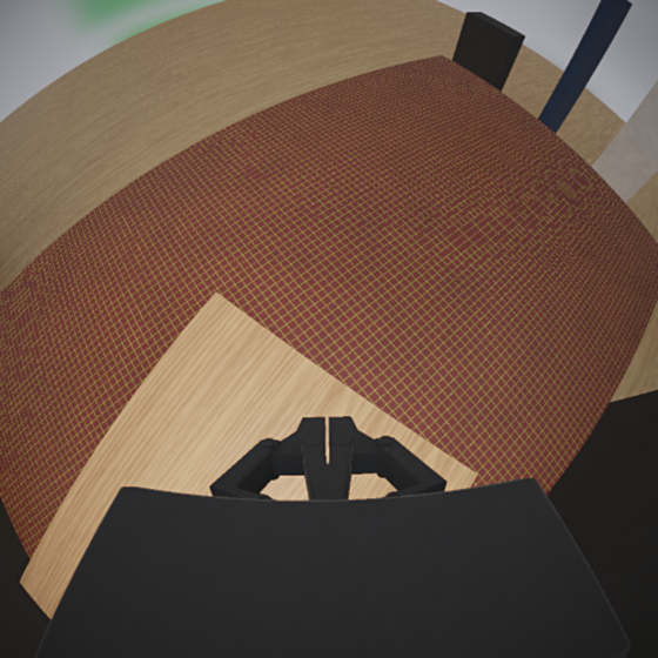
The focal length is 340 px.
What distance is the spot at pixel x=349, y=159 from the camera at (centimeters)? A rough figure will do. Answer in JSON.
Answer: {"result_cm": 47}
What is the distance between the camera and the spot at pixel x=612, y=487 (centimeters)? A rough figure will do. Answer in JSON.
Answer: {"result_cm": 54}
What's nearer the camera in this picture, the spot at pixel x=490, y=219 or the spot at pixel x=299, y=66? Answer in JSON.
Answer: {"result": "spot at pixel x=490, y=219"}
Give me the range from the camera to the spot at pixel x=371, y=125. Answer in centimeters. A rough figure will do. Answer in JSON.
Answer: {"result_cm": 50}
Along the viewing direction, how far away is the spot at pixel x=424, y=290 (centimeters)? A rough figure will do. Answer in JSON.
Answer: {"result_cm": 40}
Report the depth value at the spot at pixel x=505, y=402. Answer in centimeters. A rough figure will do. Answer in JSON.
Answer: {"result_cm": 36}
